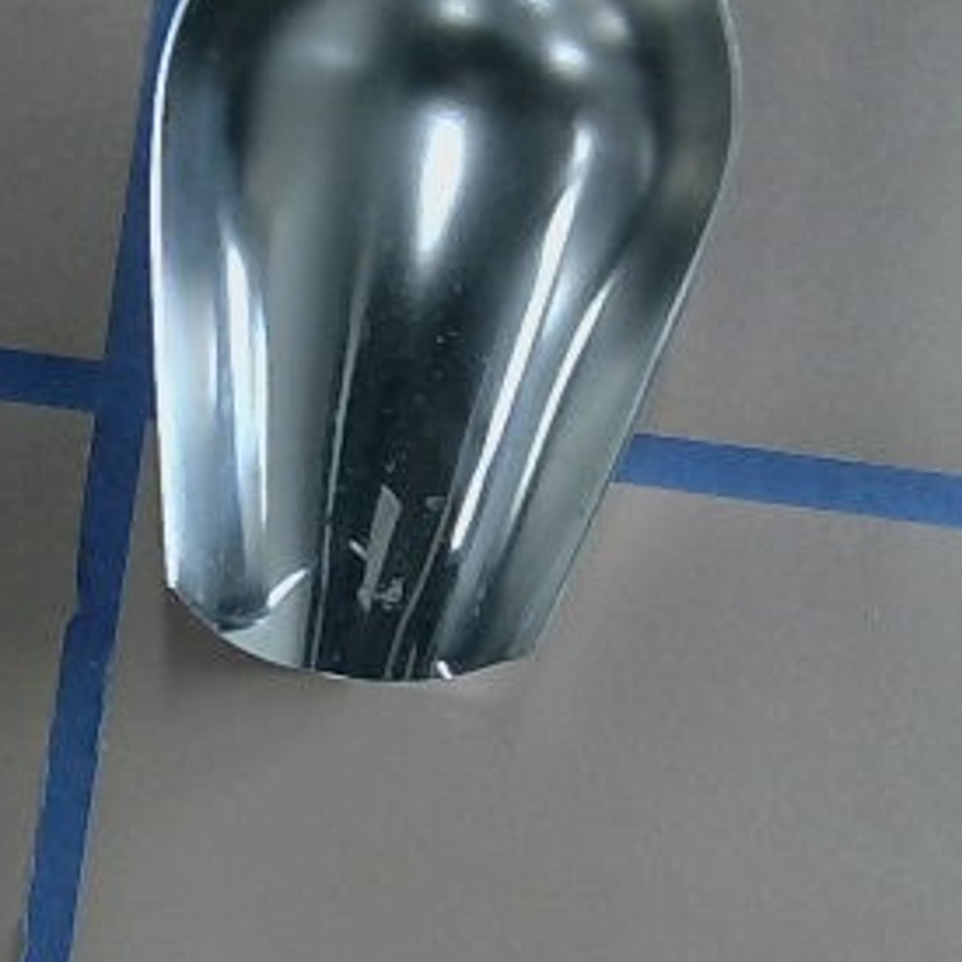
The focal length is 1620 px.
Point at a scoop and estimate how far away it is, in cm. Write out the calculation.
Position in the image: (432, 316)
Opposite edges: (148, 251), (697, 251)
Span in the image = 697 - 148 = 549 px
True span ≈ 9.4 cm
Distance = focal length × true span / span in the image = 1620 × 9.4 / 549 = 27.7 cm
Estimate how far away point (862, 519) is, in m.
0.314
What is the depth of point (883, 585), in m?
0.314
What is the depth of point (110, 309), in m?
0.316
